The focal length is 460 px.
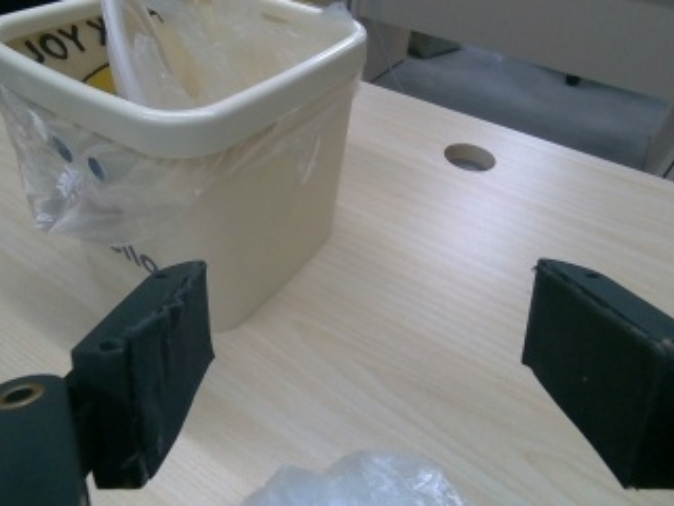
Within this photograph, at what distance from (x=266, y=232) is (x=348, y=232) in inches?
4.35

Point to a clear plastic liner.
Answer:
(78, 180)

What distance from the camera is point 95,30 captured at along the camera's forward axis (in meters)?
0.271

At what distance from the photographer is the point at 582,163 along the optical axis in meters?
0.458

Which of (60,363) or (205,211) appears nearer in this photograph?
(205,211)

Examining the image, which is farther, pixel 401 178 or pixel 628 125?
pixel 628 125

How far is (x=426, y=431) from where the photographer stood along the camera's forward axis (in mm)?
246

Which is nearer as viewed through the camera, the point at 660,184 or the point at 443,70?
the point at 660,184

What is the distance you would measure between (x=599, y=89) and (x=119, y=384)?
2.569 meters

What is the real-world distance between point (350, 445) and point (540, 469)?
9.8cm

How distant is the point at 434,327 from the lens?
0.296 meters

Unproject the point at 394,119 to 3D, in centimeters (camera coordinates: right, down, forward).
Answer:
(6.2, -14.3, 49.0)

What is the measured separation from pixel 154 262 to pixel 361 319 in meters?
0.130

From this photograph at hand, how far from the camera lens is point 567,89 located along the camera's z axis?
2137 mm

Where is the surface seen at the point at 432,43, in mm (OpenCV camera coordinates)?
(467, -1024, 2239)

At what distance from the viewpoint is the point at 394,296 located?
0.313 m

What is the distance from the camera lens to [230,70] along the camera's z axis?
0.336 metres

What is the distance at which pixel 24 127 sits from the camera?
0.221m
